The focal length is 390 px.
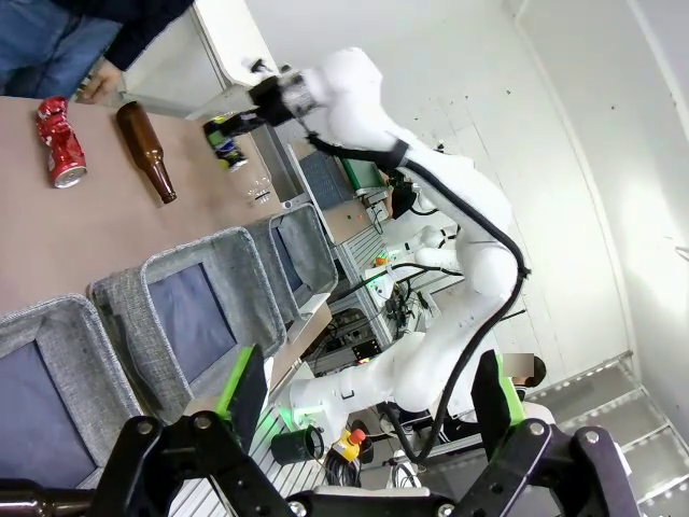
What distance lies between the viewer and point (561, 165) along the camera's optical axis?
267.1 cm

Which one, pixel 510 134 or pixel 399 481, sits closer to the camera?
pixel 399 481

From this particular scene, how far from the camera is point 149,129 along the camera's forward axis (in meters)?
0.602

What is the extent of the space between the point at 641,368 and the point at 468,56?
9.446 feet

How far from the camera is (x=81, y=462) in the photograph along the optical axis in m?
0.319

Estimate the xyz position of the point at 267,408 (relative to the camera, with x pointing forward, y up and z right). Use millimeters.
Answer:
(830, -318, -153)

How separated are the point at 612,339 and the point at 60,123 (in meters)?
3.598

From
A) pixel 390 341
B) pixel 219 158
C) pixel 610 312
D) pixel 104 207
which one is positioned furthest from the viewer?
pixel 610 312

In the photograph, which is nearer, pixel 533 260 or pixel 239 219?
pixel 239 219

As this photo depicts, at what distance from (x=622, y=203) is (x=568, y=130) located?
0.742 m

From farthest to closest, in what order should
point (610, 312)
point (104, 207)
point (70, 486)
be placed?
point (610, 312), point (104, 207), point (70, 486)

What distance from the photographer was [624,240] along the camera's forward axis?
2.367 metres

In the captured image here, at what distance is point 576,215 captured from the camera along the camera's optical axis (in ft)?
8.802

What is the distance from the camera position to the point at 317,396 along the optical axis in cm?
88.4

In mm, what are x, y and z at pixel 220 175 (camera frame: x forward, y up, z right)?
(942, 232, -293)

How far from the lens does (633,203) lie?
2123 millimetres

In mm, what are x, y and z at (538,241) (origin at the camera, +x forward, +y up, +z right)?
(2796, 198, 1599)

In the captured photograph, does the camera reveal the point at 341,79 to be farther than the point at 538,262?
No

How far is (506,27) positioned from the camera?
2.576m

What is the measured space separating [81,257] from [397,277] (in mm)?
1220

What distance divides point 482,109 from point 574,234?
1.229 metres

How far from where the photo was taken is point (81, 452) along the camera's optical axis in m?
0.325

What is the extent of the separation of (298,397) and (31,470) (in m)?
0.675
